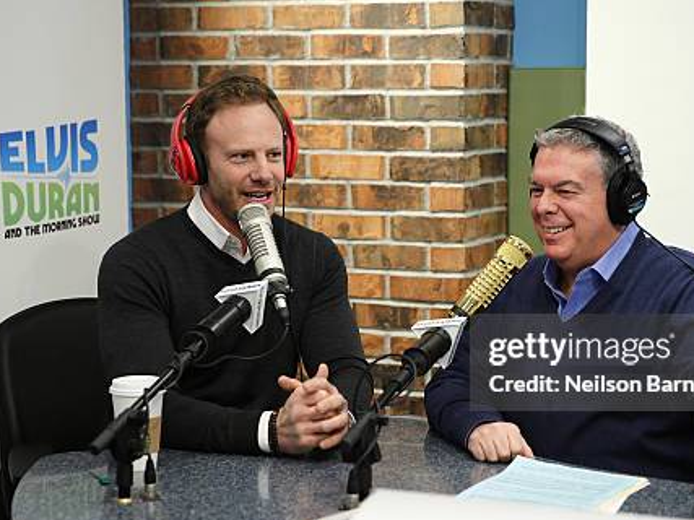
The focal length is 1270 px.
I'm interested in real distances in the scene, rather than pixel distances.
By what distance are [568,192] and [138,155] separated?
6.18ft

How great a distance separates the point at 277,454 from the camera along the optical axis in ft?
7.37

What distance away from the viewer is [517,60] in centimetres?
363

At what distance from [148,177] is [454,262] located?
105 centimetres

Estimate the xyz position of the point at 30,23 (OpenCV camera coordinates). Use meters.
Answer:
(-0.83, -0.62, 3.35)

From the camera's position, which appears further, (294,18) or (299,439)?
(294,18)

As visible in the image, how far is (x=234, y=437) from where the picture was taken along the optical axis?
225 centimetres

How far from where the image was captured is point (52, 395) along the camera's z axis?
2.87 meters

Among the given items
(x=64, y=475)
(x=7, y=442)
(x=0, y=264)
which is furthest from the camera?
(x=0, y=264)

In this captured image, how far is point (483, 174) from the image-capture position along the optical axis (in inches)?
138

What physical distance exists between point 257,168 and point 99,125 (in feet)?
4.04

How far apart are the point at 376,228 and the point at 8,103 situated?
1031 mm

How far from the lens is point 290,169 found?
2.66 metres

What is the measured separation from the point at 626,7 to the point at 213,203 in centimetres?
122

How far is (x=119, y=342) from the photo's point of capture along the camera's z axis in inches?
94.4

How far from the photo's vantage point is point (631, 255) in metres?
2.38

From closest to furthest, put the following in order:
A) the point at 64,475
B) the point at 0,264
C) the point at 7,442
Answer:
the point at 64,475 < the point at 7,442 < the point at 0,264

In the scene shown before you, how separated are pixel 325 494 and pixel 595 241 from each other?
0.73m

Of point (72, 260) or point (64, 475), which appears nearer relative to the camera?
point (64, 475)

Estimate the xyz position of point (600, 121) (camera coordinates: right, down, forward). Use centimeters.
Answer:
(48, -26, 240)

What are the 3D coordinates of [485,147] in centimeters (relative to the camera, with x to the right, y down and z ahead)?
(38, -31, 352)

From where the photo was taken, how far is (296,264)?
265cm
